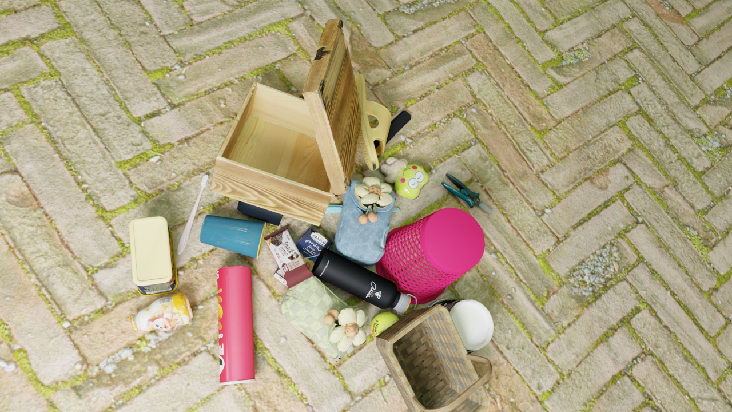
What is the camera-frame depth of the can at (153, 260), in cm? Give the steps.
Edge pixels: (147, 217), (157, 294)
Real span across the view ~ 14.8 cm
Span in pixels = sqrt((157 - 147)**2 + (294 - 217)**2) = 78 px
Focal length ~ 520 px
Depth = focal length * real span / span in pixels = 520 * 14.8 / 78 = 98.7 cm
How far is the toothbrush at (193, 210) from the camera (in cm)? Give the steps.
Edge pixels: (206, 173), (178, 255)
Real span across the view ~ 17.9 cm
Span in pixels = sqrt((206 - 178)**2 + (255 - 173)**2) = 87 px
Depth = focal length * real span / span in pixels = 520 * 17.9 / 87 = 107.0 cm
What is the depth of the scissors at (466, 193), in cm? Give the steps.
Edge pixels: (445, 176), (491, 211)
Real span across the view ~ 14.2 cm
Span in pixels = sqrt((491 - 445)**2 + (211 - 176)**2) = 58 px
Depth = focal length * real span / span in pixels = 520 * 14.2 / 58 = 127.3 cm
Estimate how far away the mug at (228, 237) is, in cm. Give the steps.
Edge pixels: (201, 225), (262, 242)
Real span across the view ~ 12.8 cm
Span in pixels = sqrt((262 - 201)**2 + (242 - 225)**2) = 63 px
Depth = focal length * real span / span in pixels = 520 * 12.8 / 63 = 105.7 cm
